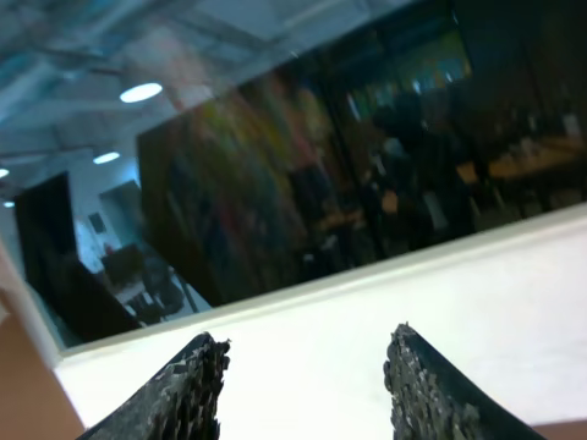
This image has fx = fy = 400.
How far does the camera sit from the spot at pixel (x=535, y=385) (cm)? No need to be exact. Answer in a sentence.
The distance from the camera to the spot at pixel (x=535, y=385) is 74 cm.

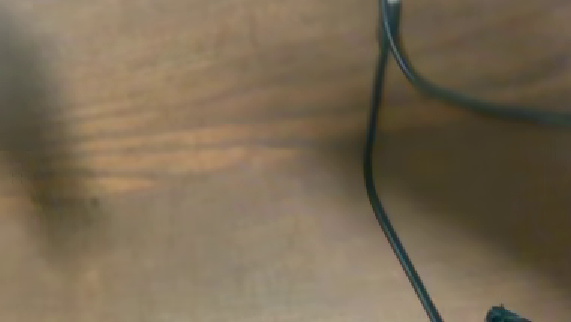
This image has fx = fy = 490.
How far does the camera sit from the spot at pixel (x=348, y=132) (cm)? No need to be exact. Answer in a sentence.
The distance from the camera to the spot at pixel (x=348, y=132) is 31 cm.

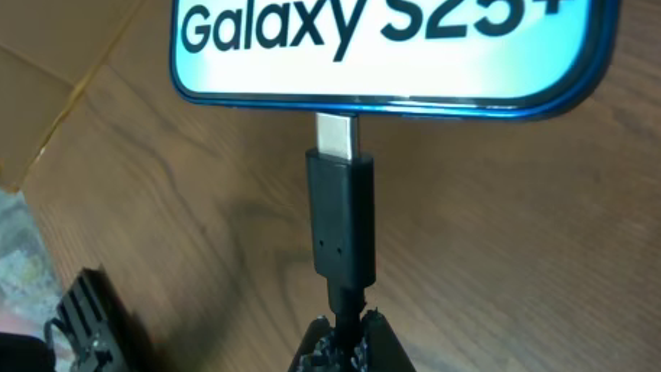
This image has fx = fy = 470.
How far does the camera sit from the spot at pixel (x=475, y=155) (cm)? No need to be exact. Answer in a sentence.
The distance from the camera to the spot at pixel (x=475, y=155) is 35 cm.

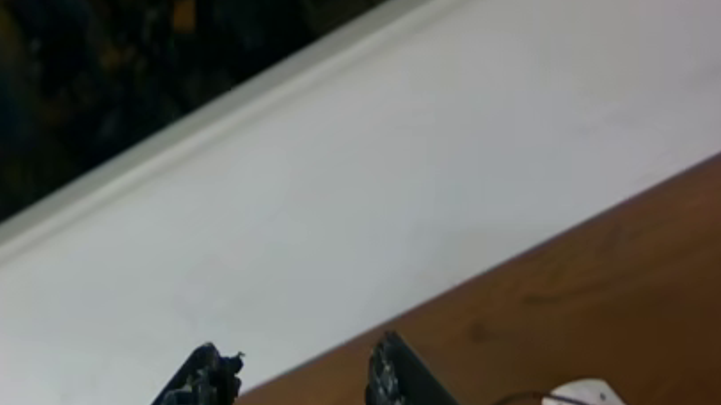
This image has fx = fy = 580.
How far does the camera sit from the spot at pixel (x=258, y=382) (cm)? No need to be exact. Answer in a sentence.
The distance from the camera to the spot at pixel (x=258, y=382) is 81 cm.

